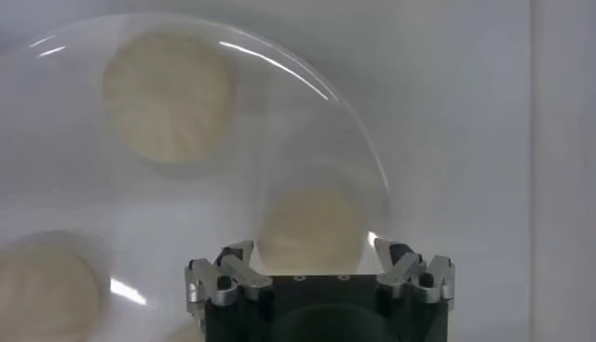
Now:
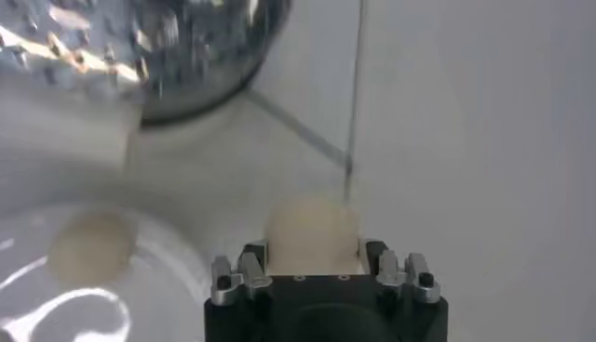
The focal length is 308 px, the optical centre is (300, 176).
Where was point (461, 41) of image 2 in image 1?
out of view
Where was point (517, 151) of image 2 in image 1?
out of view
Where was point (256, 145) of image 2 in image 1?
out of view
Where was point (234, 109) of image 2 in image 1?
out of view
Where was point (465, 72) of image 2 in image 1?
out of view
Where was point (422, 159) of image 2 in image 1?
out of view
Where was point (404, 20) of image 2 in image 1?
out of view
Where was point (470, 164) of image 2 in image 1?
out of view
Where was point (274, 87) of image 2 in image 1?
out of view
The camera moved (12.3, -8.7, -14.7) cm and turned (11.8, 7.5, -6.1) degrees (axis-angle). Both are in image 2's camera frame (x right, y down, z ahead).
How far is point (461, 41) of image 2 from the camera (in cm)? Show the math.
In image 1: out of view, so can't triangulate
Depth by eye ≈ 63.3 cm
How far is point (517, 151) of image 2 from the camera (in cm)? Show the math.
In image 1: out of view, so can't triangulate
Depth by eye ≈ 65.4 cm
